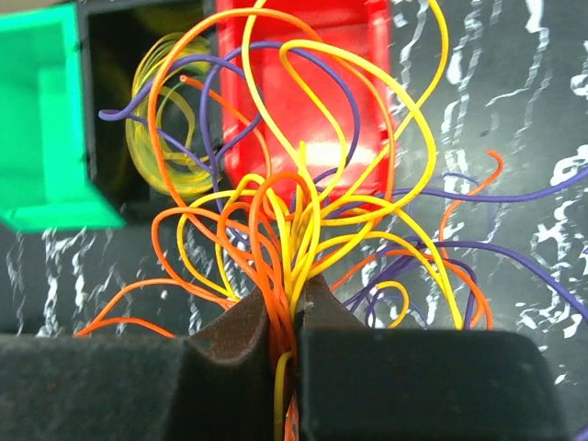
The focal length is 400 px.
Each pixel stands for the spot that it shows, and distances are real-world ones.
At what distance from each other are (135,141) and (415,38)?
0.867 ft

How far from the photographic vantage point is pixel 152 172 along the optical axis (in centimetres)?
36.7

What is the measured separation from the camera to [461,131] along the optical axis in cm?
33.4

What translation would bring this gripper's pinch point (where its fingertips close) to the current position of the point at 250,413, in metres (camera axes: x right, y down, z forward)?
(-0.006, 0.009, -0.092)

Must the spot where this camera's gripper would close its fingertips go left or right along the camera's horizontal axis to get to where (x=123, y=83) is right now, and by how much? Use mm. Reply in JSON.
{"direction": "left", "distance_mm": 151}

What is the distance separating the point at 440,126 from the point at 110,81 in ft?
0.936

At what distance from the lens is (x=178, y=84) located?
0.386 m

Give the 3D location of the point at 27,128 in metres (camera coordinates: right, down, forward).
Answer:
(-0.265, -0.092, 0.407)

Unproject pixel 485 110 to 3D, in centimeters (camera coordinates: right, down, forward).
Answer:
(16.2, -9.3, 32.9)

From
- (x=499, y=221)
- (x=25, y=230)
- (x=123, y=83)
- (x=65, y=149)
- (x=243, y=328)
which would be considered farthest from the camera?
(x=65, y=149)

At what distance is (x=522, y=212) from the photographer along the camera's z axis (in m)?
0.324

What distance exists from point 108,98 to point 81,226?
125mm

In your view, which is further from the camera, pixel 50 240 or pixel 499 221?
pixel 50 240

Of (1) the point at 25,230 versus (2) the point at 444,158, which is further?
(1) the point at 25,230

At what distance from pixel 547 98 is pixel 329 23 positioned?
0.193m

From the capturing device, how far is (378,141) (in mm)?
336

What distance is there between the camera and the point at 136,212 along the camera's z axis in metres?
0.375

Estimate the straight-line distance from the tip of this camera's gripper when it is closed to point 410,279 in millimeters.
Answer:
226

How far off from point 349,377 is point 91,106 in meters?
0.354

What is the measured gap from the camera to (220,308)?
1.282ft

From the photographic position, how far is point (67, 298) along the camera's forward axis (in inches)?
16.95

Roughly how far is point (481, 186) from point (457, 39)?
0.126 meters

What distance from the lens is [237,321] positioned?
8.9 centimetres

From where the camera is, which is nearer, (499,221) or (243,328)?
(243,328)

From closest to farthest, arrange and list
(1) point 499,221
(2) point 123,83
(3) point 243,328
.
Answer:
(3) point 243,328 → (1) point 499,221 → (2) point 123,83

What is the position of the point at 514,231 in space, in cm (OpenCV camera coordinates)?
(18.7, 0.9, 32.6)

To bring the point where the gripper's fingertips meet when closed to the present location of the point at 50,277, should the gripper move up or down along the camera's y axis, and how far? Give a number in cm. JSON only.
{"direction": "down", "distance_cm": 4.2}
